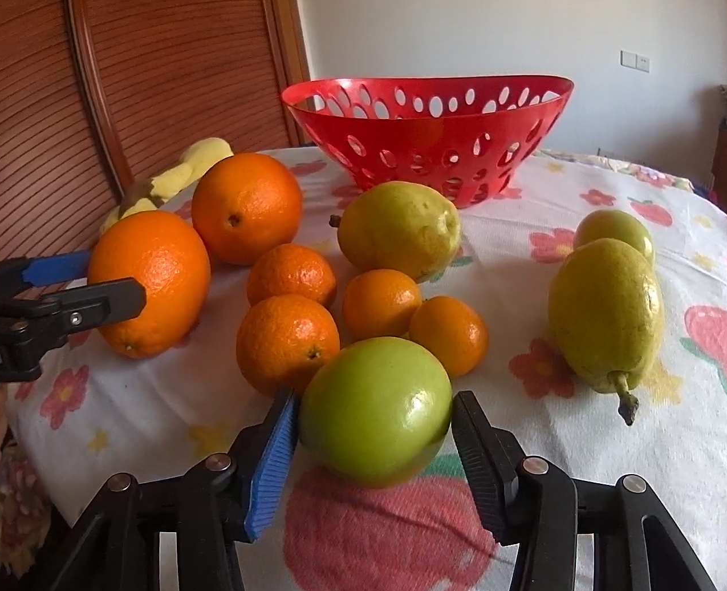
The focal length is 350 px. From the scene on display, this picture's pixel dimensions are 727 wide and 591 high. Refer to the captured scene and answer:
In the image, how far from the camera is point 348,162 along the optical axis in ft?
0.78

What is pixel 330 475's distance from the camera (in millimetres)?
125

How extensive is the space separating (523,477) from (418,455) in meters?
0.03

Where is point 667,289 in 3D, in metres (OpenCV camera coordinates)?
(0.202, -0.005, 0.169)

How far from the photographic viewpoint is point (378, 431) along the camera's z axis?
0.296 ft

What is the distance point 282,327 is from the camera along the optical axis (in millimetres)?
131

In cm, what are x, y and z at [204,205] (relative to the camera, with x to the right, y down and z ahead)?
(-9.5, -5.4, 19.1)

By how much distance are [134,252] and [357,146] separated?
0.15 meters

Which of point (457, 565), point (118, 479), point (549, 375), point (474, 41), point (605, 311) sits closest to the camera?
point (118, 479)

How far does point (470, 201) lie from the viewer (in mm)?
258

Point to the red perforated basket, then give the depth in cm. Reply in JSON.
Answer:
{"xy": [425, 132], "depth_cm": 18.2}

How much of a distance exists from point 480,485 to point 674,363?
14.6 cm

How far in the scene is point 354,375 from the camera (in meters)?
0.10

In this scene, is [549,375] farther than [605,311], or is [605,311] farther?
[549,375]

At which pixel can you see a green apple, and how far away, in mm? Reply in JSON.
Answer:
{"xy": [377, 411], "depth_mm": 92}

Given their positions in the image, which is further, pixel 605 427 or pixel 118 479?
pixel 605 427

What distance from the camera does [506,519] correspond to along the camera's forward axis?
6.0 centimetres

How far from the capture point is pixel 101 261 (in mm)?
144

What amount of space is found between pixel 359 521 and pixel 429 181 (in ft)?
0.66
